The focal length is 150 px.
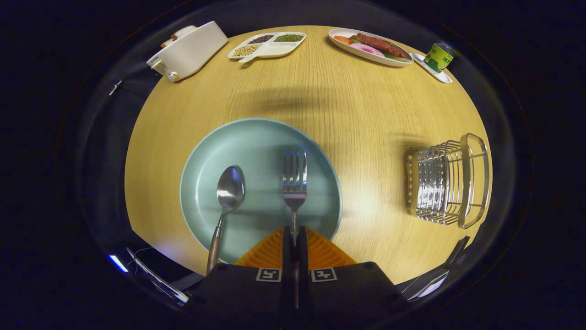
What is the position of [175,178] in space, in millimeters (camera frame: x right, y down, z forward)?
(-208, 14, 195)

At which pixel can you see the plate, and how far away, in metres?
[257,137], 0.177 metres

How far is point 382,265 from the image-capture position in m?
0.149

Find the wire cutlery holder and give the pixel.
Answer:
(451, 181)

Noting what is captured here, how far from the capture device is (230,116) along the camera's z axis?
196 mm

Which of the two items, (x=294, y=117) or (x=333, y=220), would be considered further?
(x=294, y=117)

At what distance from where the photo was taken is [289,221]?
0.167 m

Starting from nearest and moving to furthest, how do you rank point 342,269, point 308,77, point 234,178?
1. point 342,269
2. point 234,178
3. point 308,77

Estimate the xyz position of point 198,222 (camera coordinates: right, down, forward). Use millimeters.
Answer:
(-137, 83, 166)

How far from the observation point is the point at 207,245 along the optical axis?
0.155 meters

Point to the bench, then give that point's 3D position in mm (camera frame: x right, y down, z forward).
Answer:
(366, 114), at (95, -88, 176)

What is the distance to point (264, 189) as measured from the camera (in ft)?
0.570

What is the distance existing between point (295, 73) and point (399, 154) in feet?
0.702

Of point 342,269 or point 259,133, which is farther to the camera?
point 259,133

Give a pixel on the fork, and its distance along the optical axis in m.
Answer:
(294,181), 0.158 m

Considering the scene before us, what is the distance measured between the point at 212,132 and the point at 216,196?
0.310 ft

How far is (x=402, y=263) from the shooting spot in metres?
0.145

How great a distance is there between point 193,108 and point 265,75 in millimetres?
151

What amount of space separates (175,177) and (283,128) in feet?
0.686

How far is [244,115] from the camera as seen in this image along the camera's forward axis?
0.636 feet

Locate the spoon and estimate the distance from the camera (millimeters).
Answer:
[229, 192], 169 millimeters

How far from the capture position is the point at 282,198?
0.171 meters
